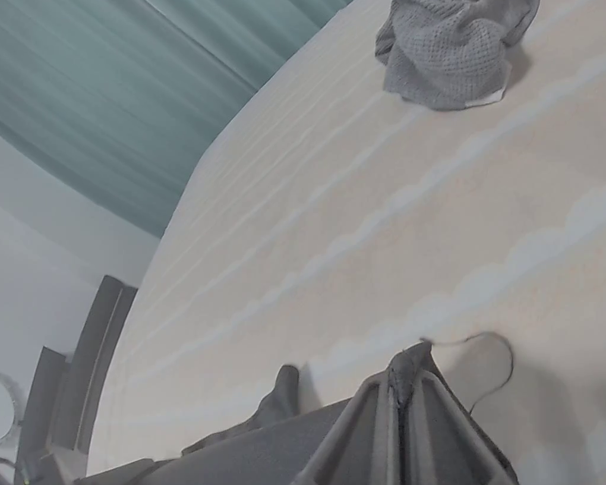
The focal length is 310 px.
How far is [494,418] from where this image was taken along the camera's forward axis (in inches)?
3.48

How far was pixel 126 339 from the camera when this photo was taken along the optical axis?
31.98 inches

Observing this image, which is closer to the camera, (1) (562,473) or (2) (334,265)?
(1) (562,473)

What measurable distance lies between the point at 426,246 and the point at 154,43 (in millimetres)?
1715

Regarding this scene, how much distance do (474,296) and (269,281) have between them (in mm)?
189

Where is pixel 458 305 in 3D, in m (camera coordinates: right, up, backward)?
(0.066, -0.029, -0.121)

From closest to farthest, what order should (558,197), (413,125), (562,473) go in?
(562,473) → (558,197) → (413,125)

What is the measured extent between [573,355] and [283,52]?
1533 mm

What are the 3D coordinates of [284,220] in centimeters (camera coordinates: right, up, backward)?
(-1.9, 2.2, -31.0)

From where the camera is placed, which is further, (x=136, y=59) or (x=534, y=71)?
(x=136, y=59)

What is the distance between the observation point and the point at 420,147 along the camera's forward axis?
19.1 cm

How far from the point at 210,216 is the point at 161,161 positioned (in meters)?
1.563

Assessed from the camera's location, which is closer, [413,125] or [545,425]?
[545,425]

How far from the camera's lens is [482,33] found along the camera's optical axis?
0.128 metres

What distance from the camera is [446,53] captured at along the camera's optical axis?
0.145 m

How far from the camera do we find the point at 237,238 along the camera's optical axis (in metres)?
0.399

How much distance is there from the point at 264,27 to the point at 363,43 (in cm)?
104.7

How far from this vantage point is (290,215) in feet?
0.998

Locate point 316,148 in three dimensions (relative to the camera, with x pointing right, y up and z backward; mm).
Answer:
(13, 103, -335)

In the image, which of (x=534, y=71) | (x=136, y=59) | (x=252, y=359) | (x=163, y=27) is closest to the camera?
(x=534, y=71)

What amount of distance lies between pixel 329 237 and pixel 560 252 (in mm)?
159

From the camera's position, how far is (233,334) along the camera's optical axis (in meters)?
0.286

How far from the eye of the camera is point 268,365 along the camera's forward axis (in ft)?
0.721
